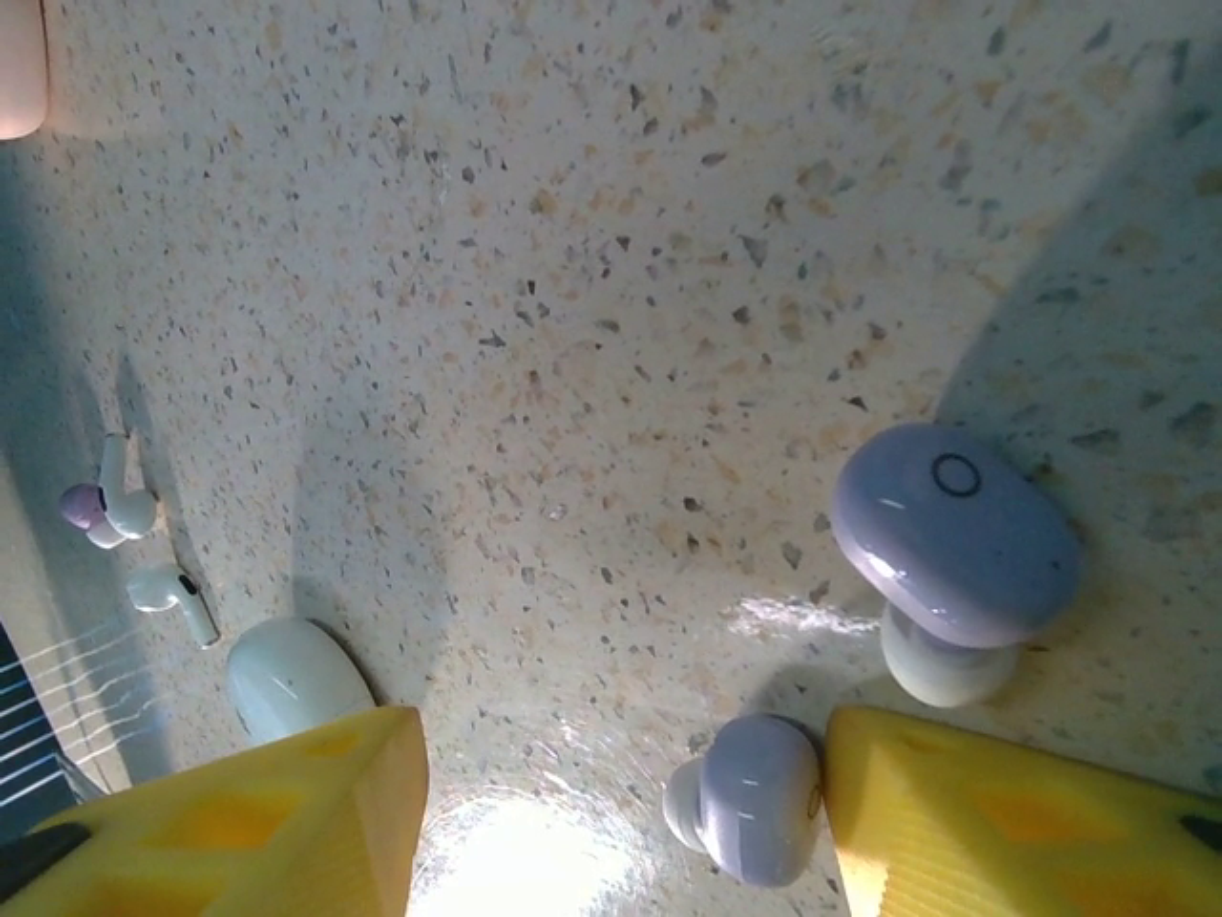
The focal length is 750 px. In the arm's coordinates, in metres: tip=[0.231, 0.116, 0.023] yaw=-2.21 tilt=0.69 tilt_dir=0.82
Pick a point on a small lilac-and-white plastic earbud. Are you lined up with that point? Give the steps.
Small lilac-and-white plastic earbud: at (751, 797)
Where the gripper would land if lowered vertically: (697, 678)
Gap right in the image ≈ 0.015 m
Gap up in the image ≈ -0.002 m
Image right, in the arm's axes = (cos(yaw), sin(yaw)) = (cos(-2.21), sin(-2.21)) = (-0.597, -0.803)
Image up, in the arm's axes = (-sin(yaw), cos(yaw)) = (0.803, -0.597)
Move = gap right × image right + gap up × image up = 0.015 × (-0.597, -0.803) + (-0.002) × (0.803, -0.597) = (-0.011, -0.011) m
New position = tip + move = (0.231, 0.116) + (-0.011, -0.011) = (0.220, 0.105) m
Distance to move = √((-0.011)² + (-0.011)²) = 0.016 m
Lined up (within 0.02 m)? 0.016 < 0.02, so yes
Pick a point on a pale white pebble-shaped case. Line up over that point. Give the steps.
Pale white pebble-shaped case: at (296, 679)
Where the gripper would land if lowered vertically: (697, 678)
Gap right in the image ≈ -0.096 m
Gap up in the image ≈ -0.038 m
Image right, in the arm's axes = (cos(yaw), sin(yaw)) = (cos(-2.21), sin(-2.21)) = (-0.597, -0.803)
Image up, in the arm's axes = (-sin(yaw), cos(yaw)) = (0.803, -0.597)
Move = gap right × image right + gap up × image up = -0.096 × (-0.597, -0.803) + (-0.038) × (0.803, -0.597) = (0.027, 0.100) m
New position = tip + move = (0.231, 0.116) + (0.027, 0.100) = (0.258, 0.216) m
Distance to move = √(0.027² + 0.100²) = 0.104 m
Lined up to begin with (within 0.02 m)? 0.104 ≥ 0.02, so no
